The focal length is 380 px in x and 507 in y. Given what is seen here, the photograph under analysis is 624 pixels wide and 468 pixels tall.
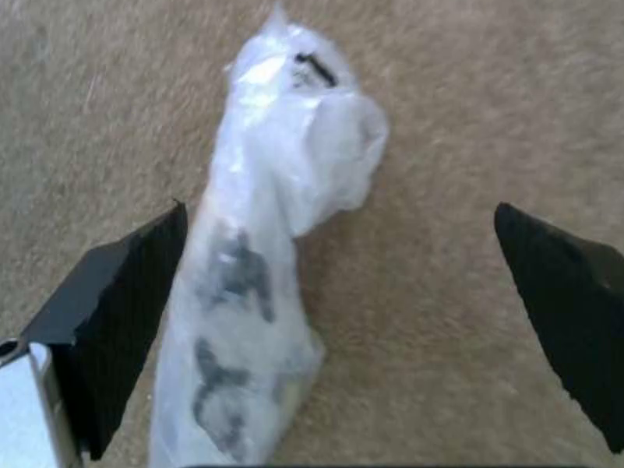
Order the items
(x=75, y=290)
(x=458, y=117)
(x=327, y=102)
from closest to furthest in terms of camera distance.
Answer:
(x=75, y=290)
(x=327, y=102)
(x=458, y=117)

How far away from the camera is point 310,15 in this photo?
19.0 cm

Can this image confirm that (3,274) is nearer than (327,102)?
No

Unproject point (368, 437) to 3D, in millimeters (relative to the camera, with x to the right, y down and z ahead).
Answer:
(23, 62, 155)

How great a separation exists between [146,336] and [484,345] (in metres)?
0.13

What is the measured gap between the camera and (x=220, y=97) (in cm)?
19.1

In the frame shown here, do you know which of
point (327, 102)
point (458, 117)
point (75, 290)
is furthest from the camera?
point (458, 117)

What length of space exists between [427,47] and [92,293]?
161mm

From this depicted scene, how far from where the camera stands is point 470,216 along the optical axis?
0.534 feet

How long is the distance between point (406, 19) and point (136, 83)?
0.14 metres

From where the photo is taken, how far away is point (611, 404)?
7.9cm

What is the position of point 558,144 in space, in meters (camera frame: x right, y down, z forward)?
(0.108, -0.029, 0.162)

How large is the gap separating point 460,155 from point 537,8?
0.07 meters

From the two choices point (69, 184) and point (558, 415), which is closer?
point (558, 415)

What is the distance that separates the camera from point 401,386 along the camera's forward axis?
15.6 cm

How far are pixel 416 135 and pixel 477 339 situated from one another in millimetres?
71

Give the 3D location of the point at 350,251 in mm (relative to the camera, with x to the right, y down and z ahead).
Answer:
(17, 6, 168)

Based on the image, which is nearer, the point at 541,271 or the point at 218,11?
the point at 541,271

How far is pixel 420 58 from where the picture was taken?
0.18m

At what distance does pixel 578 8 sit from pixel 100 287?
21.1 centimetres

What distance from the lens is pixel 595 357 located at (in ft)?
0.27

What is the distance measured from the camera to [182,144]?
19.0 cm

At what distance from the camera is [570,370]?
0.09 metres
